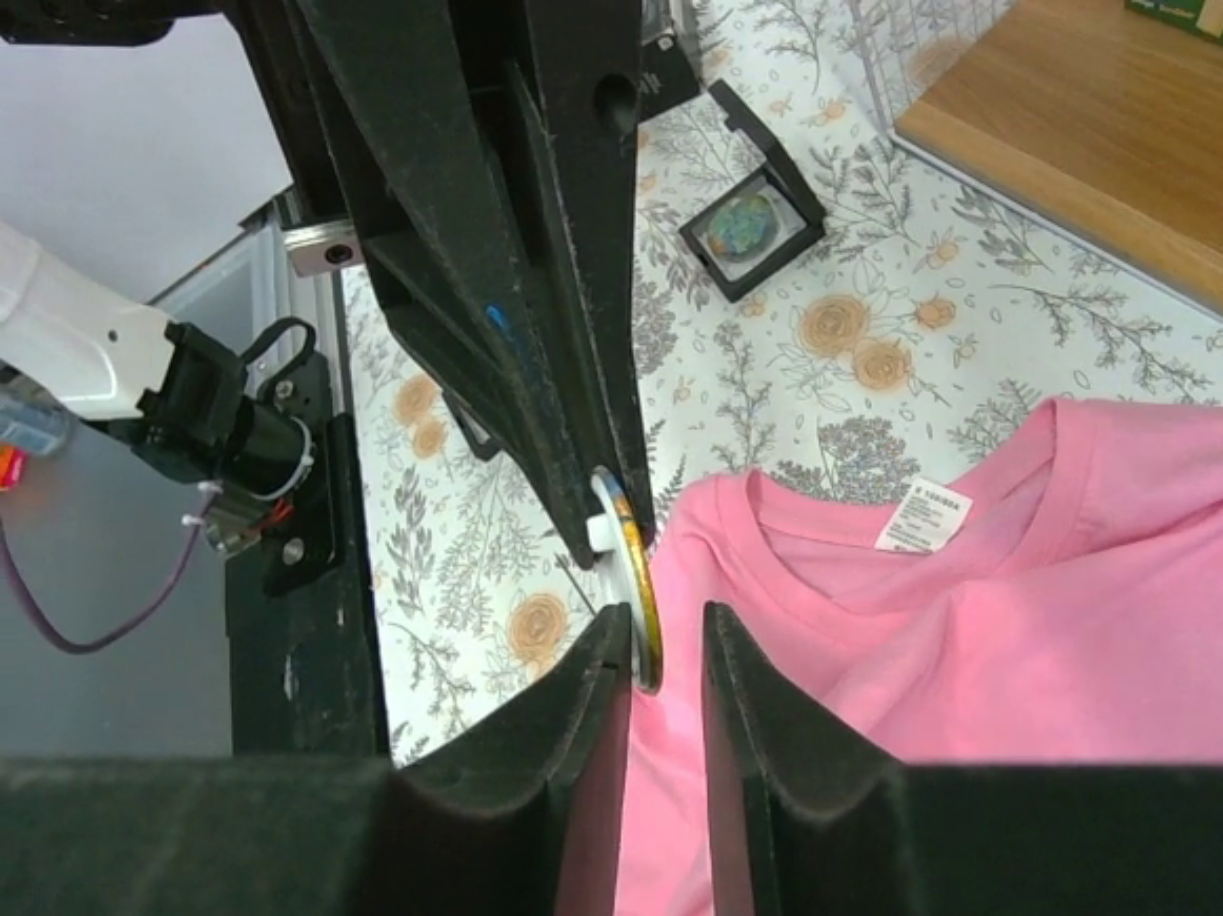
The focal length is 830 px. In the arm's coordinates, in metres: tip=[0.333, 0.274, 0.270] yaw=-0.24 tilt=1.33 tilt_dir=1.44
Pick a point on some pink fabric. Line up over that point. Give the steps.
Pink fabric: at (1133, 601)
Spot straight below the gripper: (915, 780)
Offset right in the picture: about 0.097 m
Offset up in the picture: about 0.065 m
Picture right, in the arm's axes = (cos(yaw), sin(yaw)) = (cos(-0.24), sin(-0.24)) = (0.971, -0.238)
Picture up, in the arm's axes = (-sin(yaw), cos(yaw)) = (0.238, 0.971)
Move = offset right * picture right + offset up * picture up = 0.097 * (0.971, -0.238) + 0.065 * (0.238, 0.971) = (0.110, 0.040) m
New position = tip + move = (0.333, 0.274) + (0.110, 0.040) = (0.443, 0.314) m
Distance to move = sqrt(0.110^2 + 0.040^2) = 0.117 m
Already lined up (within 0.02 m)? 0.117 >= 0.02, so no
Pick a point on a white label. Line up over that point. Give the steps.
White label: at (929, 516)
Spot straight below the gripper: (915, 780)
Offset right in the picture: about 0.021 m
Offset up in the picture: about 0.117 m
Picture right, in the arm's axes = (cos(yaw), sin(yaw)) = (cos(-0.24), sin(-0.24)) = (0.971, -0.238)
Picture up, in the arm's axes = (-sin(yaw), cos(yaw)) = (0.238, 0.971)
Move = offset right * picture right + offset up * picture up = 0.021 * (0.971, -0.238) + 0.117 * (0.238, 0.971) = (0.048, 0.109) m
New position = tip + move = (0.333, 0.274) + (0.048, 0.109) = (0.381, 0.383) m
Distance to move = sqrt(0.048^2 + 0.109^2) = 0.119 m
Already lined up (within 0.02 m)? 0.119 >= 0.02, so no
